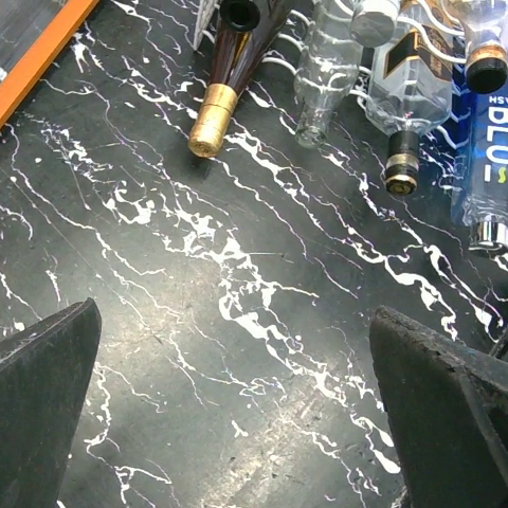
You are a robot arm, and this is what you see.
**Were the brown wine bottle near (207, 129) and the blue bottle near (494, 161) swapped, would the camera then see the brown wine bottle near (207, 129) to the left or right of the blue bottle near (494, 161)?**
right

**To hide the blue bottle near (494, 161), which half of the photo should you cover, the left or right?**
right

